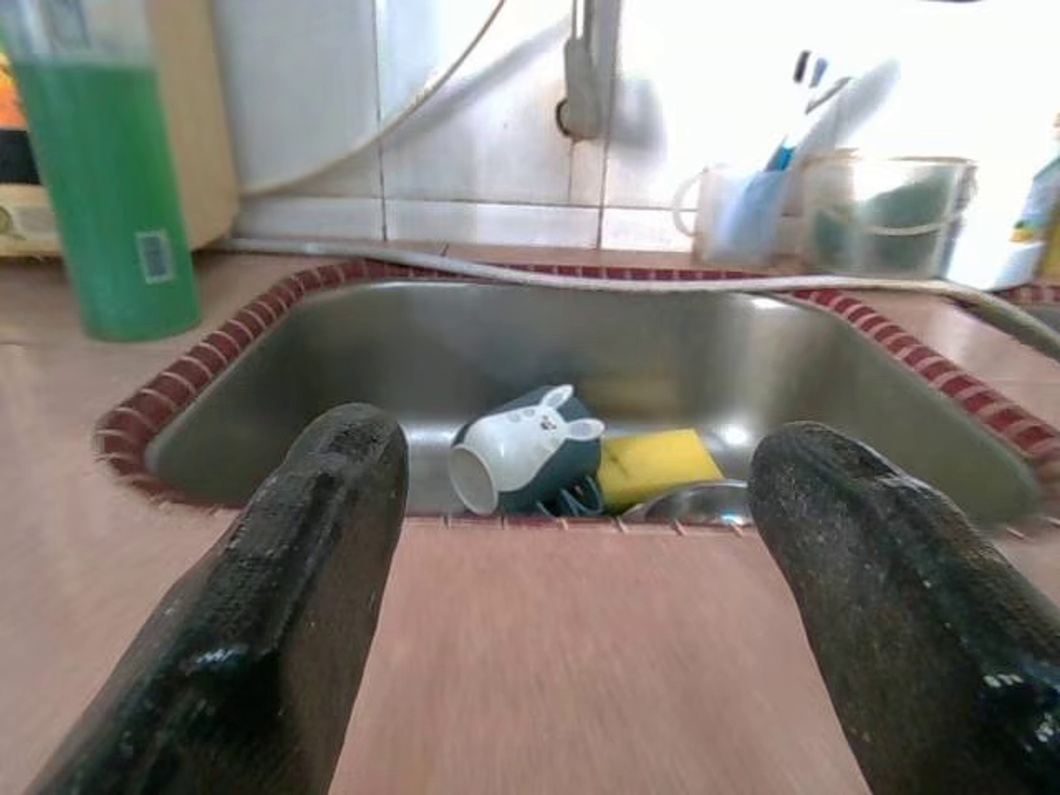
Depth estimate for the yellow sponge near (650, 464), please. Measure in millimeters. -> About 519 millimeters from the camera.
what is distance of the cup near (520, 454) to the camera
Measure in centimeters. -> 46.5 centimeters or so.
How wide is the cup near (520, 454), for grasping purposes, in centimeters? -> Approximately 7.6 centimeters.
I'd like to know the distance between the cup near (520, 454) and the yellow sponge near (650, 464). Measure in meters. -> About 0.115 meters, straight-line.
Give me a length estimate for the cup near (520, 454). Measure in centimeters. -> 11.4 centimeters end to end.
